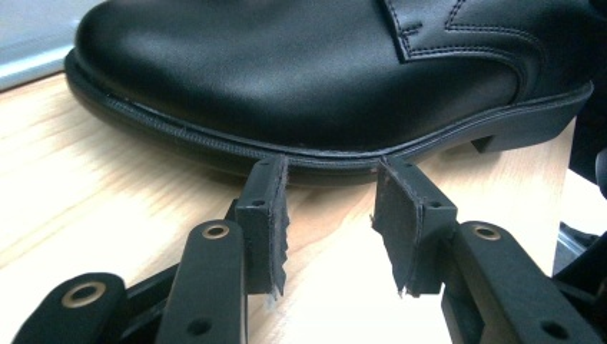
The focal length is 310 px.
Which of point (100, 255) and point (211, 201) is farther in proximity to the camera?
point (211, 201)

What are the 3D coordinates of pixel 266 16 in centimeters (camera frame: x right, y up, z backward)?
(-1.6, 6.9, -13.7)

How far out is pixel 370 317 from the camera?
0.458 feet

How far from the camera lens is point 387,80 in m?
0.13

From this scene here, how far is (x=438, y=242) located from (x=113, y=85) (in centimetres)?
12.9

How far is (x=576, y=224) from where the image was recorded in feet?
3.26

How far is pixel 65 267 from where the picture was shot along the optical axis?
118mm

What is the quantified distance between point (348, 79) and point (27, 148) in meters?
0.15

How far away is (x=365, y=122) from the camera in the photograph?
0.13 metres

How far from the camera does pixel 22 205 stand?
126 millimetres

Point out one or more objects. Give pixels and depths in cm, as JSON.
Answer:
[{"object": "shoe", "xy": [287, 65], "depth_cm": 12.7}]

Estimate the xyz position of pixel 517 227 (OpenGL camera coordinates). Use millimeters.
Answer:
(136, -35, -197)

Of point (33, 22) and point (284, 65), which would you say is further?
point (33, 22)

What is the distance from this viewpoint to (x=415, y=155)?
5.66 inches

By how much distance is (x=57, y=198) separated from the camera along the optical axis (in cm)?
13.1

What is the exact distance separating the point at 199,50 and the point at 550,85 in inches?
7.16

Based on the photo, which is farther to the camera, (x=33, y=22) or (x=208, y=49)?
(x=33, y=22)

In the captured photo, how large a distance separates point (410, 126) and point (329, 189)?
5.8 centimetres
